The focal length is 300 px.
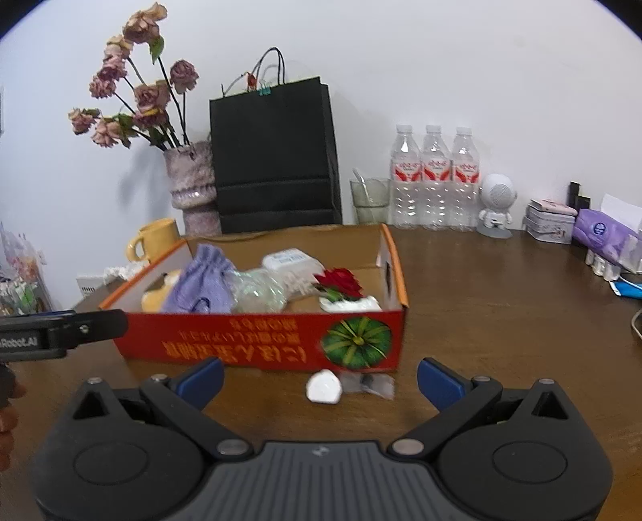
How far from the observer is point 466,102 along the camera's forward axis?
49.2cm

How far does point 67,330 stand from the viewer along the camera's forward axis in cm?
12.7

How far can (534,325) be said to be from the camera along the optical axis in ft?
0.96

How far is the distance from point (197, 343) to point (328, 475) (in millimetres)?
254

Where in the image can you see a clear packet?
(370,385)

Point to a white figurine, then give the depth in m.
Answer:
[495, 206], 0.532 m

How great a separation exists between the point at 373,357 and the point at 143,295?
1.011 feet

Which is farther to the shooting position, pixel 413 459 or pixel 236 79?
pixel 236 79

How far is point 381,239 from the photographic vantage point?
1.355 feet

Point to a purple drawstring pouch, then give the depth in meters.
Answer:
(202, 283), 0.335 meters

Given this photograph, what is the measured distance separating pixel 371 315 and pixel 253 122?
19.18 inches

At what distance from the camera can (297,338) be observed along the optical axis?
25.2 centimetres

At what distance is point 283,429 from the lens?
8.65 inches

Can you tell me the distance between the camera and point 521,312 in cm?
31.7

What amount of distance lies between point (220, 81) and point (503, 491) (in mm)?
812

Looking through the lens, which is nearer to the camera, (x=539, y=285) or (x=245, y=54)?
(x=539, y=285)

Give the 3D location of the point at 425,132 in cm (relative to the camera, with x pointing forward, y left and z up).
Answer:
(54.9, -22.3, 33.5)

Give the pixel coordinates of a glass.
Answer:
(369, 200)

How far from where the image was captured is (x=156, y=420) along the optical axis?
72 mm

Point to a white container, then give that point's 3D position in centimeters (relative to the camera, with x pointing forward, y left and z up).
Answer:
(291, 260), at (39.8, 4.1, 3.9)

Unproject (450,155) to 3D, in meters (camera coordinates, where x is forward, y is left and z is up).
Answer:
(0.531, -0.265, 0.277)

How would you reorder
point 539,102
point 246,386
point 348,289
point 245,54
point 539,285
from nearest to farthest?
point 246,386
point 348,289
point 539,285
point 539,102
point 245,54
